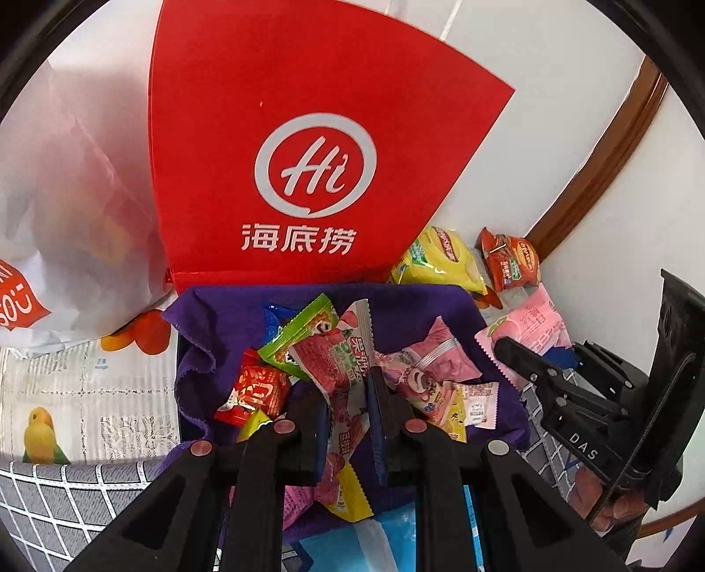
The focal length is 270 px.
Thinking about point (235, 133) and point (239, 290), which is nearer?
point (235, 133)

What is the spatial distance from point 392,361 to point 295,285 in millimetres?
114

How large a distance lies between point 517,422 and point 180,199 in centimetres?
37.5

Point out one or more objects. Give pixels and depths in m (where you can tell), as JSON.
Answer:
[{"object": "small red packet", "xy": [257, 392], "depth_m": 0.192}, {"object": "green candy bag", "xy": [299, 334]}, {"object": "flat red strawberry candy packet", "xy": [339, 364]}, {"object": "purple cloth-lined box", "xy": [211, 316], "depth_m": 0.227}, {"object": "pink bear packet", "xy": [423, 369], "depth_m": 0.236}, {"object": "white plastic bag", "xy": [66, 220]}]

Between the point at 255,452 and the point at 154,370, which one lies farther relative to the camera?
the point at 154,370

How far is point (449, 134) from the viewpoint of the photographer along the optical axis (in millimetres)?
155

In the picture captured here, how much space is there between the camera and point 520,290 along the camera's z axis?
48.1cm

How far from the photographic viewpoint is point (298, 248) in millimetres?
223

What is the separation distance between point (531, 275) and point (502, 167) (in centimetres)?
24.6

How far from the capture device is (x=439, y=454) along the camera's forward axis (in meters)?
0.06

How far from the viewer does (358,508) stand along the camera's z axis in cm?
14.4

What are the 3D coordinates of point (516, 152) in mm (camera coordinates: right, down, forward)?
(266, -242, 313)

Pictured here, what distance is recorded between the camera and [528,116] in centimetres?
25.4

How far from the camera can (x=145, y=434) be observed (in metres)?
0.16

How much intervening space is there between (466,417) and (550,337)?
130 mm

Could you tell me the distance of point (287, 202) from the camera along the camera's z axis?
182 mm

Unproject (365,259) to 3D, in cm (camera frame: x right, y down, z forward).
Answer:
(1.7, -4.4, 25.5)

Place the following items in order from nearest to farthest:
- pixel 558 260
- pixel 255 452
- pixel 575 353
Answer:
1. pixel 255 452
2. pixel 575 353
3. pixel 558 260
